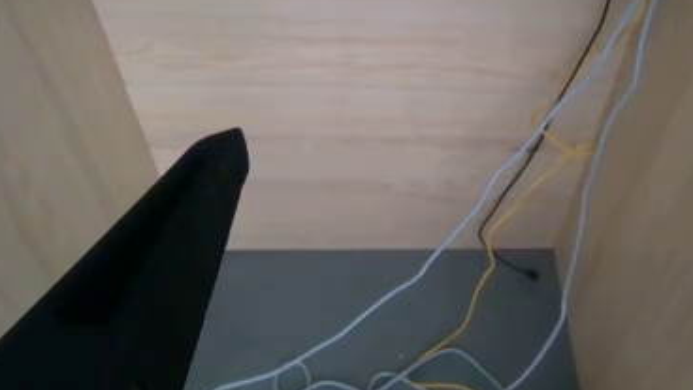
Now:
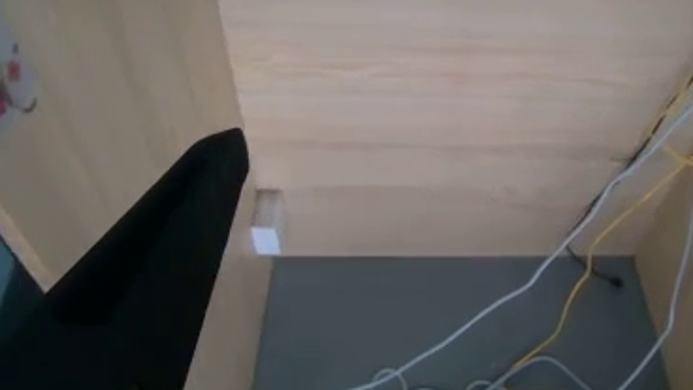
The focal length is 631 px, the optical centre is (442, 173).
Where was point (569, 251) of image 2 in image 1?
[479, 244]
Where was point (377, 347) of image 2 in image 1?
[285, 338]
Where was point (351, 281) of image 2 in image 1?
[265, 273]
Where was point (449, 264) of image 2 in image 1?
[365, 257]
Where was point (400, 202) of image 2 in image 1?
[306, 194]
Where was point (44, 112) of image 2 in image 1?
out of view
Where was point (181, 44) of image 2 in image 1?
[24, 30]
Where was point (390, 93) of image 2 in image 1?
[276, 83]
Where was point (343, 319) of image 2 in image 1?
[254, 310]
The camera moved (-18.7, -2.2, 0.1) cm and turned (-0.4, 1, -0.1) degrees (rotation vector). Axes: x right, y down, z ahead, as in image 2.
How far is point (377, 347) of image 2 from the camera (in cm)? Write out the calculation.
In image 1: (285, 338)
Lens distortion: small
With the camera's turn undone = (285, 338) rotated by (0.4, -1, 0.1) degrees = (273, 334)
Disparity in x = 273 - 377 = -104 px
Pixels from centre = 273 - 442 = -169 px
Depth = (focal length * move right - pixels from centre * move ahead) / disparity = (631 * (-18.7) - (-169) * 0.1) / (-104) = (-11799.7 - (-16.9)) / (-104) = -11782.8 / (-104) = 113.3 cm
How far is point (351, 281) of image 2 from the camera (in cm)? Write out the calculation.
In image 1: (265, 273)
Lens distortion: small
With the camera's turn undone = (265, 273) rotated by (0.4, -1, 0.1) degrees = (253, 269)
Disparity in x = 253 - 351 = -98 px
Pixels from centre = 253 - 442 = -189 px
Depth = (focal length * move right - pixels from centre * move ahead) / disparity = (631 * (-18.7) - (-189) * 0.1) / (-98) = (-11799.7 - (-18.9)) / (-98) = -11780.8 / (-98) = 120.2 cm
